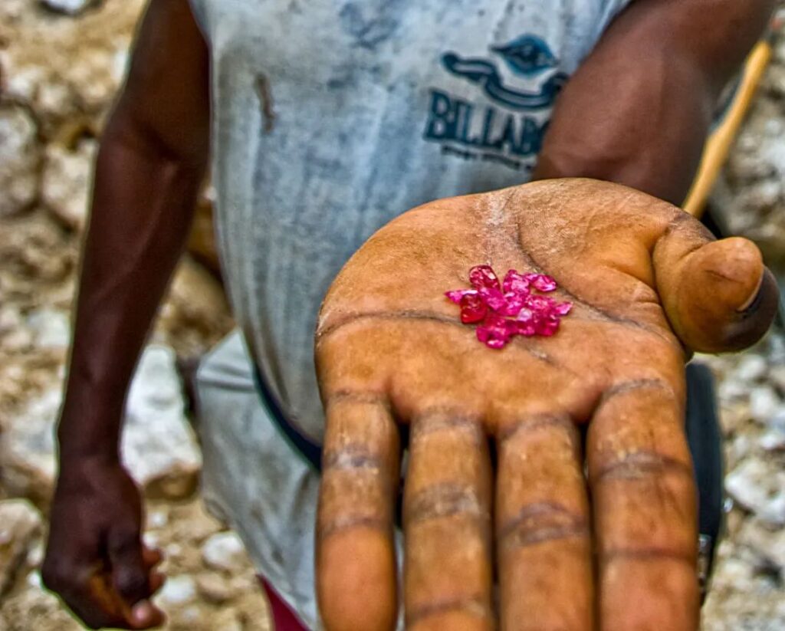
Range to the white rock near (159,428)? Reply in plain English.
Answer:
Along the camera's viewing axis, the white rock near (159,428) is 1.62 meters out.
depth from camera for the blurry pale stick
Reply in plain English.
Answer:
Measured from the camera, the blurry pale stick is 1.67 meters away.
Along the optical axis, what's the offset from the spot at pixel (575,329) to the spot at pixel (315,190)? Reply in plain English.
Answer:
The front-to-back separation from the spot at pixel (575,329) back to the spot at pixel (315,190) is 0.23 meters.
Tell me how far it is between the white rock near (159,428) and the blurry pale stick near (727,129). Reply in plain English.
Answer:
The distance from the white rock near (159,428) to the blurry pale stick near (727,129) is 0.71 meters.
